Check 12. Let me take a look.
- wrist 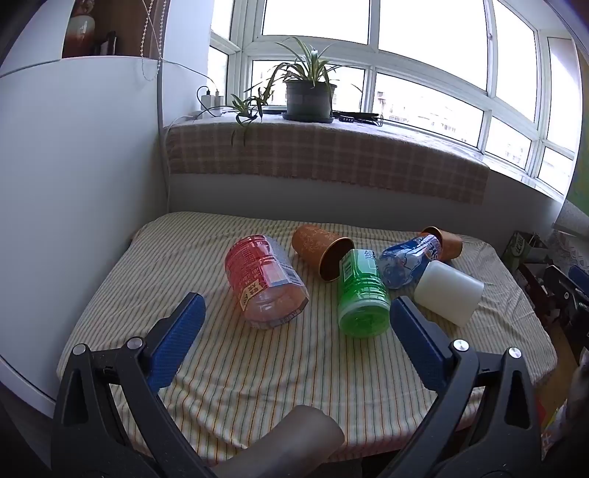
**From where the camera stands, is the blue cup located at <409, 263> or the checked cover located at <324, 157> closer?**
The blue cup

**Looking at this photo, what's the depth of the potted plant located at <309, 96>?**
51.4 cm

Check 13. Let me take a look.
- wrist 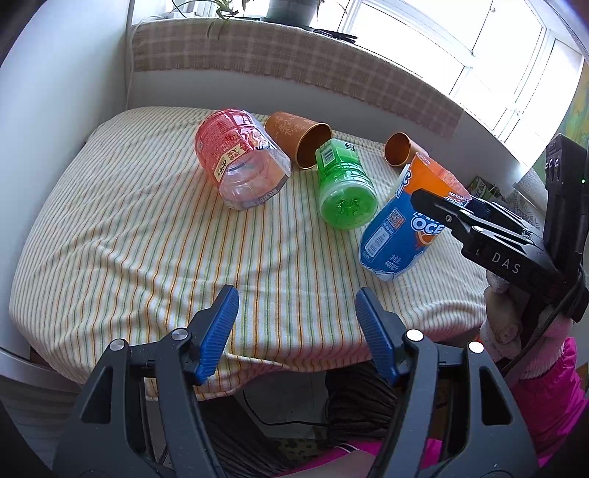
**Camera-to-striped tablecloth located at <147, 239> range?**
18.7 cm

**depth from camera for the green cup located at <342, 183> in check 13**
22.2 cm

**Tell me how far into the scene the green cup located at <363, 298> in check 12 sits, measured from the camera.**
23.3 cm

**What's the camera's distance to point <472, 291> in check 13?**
26.1 cm

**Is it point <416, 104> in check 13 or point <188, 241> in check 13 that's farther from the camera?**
Point <416, 104> in check 13

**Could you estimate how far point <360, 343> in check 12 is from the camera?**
24.7 cm

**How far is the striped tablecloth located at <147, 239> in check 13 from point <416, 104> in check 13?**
66.3 cm

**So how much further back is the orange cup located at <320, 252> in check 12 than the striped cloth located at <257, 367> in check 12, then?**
9.6 cm

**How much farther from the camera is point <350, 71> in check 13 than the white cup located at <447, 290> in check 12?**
17.0 cm

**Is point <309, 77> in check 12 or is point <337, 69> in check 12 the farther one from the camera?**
Point <337, 69> in check 12

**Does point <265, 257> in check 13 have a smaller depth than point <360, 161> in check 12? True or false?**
True

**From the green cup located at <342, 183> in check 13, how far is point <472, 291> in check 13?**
26.6 cm

